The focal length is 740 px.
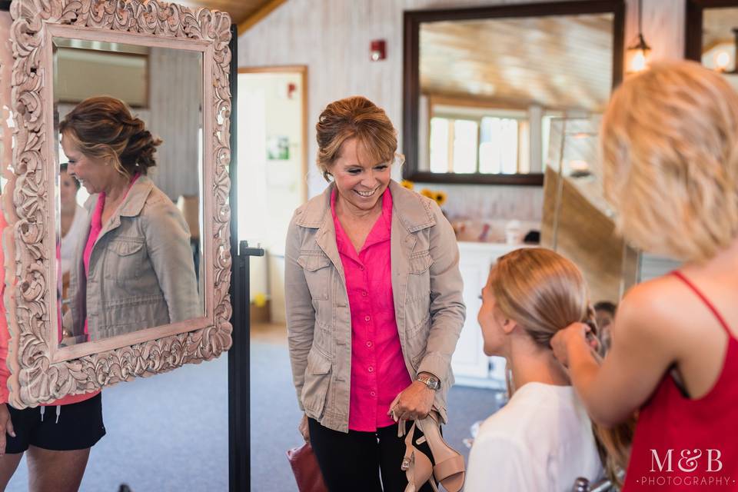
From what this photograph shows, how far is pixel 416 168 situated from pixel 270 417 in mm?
1919

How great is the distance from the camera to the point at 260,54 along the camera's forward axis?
17.9 ft

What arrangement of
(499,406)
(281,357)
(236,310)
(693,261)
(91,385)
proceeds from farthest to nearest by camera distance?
(281,357)
(499,406)
(236,310)
(91,385)
(693,261)

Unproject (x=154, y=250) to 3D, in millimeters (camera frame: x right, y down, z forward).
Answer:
(-495, 10, 1713)

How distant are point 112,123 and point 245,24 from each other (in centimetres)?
405

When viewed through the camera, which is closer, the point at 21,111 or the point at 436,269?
the point at 21,111

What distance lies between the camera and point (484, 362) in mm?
4406

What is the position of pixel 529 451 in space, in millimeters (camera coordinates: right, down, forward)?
(256, 328, 1183)

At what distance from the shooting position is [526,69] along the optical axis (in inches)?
181

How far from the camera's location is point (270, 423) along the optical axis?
383 cm

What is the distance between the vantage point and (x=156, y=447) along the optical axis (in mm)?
3508

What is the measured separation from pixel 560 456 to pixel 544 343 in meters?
0.19

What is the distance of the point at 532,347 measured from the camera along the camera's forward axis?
51.5 inches

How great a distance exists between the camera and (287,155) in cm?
611

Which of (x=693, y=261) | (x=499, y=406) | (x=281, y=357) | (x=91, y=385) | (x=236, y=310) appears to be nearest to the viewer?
(x=693, y=261)

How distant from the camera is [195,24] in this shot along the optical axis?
5.67ft

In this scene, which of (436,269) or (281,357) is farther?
(281,357)

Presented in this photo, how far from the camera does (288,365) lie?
495cm

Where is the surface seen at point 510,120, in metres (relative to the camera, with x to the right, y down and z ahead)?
(0.89, -0.79, 4.63)

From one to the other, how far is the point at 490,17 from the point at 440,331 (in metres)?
3.32

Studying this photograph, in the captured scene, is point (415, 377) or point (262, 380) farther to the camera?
point (262, 380)

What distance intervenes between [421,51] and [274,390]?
7.76 ft

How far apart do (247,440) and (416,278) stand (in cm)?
66
